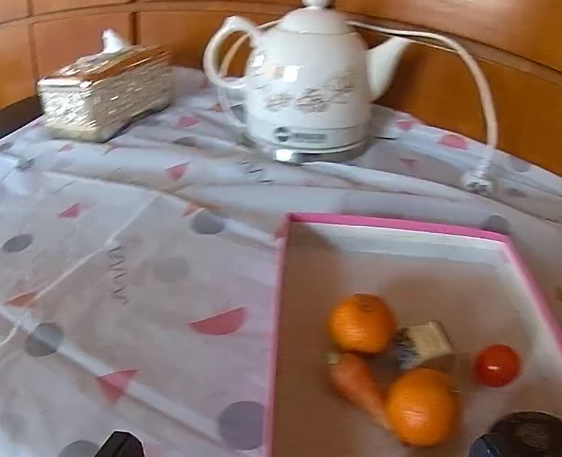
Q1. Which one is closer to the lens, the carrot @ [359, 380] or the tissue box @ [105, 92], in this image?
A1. Pretty sure it's the carrot.

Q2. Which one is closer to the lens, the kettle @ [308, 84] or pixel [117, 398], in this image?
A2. Pretty sure it's pixel [117, 398].

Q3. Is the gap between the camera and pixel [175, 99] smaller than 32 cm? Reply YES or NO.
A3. NO.

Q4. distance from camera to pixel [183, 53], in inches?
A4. Estimated at 28.0 in.

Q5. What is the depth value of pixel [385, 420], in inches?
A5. Close to 8.1 in.

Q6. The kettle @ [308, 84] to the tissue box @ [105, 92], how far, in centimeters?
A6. 27.1 cm

